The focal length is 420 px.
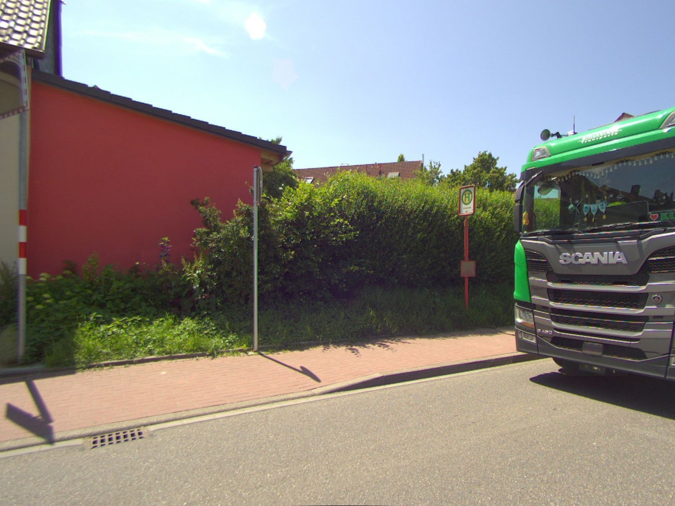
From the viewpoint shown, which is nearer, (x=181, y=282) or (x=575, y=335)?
(x=575, y=335)

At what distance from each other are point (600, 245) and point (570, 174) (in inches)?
41.0

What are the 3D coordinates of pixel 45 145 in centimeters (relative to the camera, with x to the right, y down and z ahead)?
(-533, -188, 770)

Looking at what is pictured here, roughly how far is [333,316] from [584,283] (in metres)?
4.19

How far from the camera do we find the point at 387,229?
8953mm

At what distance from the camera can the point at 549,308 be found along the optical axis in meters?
5.82

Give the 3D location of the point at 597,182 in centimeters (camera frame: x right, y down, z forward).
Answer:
(422, -110, 667)

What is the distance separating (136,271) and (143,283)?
1.15m

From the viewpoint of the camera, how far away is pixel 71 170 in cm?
790

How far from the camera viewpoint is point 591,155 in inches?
208

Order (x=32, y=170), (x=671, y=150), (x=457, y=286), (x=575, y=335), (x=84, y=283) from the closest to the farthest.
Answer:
(x=671, y=150) → (x=575, y=335) → (x=84, y=283) → (x=32, y=170) → (x=457, y=286)

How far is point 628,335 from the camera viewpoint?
4779 millimetres

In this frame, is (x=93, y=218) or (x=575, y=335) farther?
(x=93, y=218)

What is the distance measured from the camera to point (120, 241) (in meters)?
8.28

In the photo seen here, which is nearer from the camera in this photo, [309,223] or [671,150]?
[671,150]

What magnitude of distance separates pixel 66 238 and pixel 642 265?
9080 millimetres

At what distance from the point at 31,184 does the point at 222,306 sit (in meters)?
4.03

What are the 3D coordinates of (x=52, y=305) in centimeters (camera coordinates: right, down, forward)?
(-424, 75, 626)

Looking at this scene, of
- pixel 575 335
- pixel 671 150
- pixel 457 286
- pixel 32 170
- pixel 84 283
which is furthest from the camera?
pixel 457 286

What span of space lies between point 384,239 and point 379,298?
1.31 m

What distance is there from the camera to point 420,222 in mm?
9228

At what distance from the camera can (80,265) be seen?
26.1ft

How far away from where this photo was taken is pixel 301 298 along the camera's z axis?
818cm
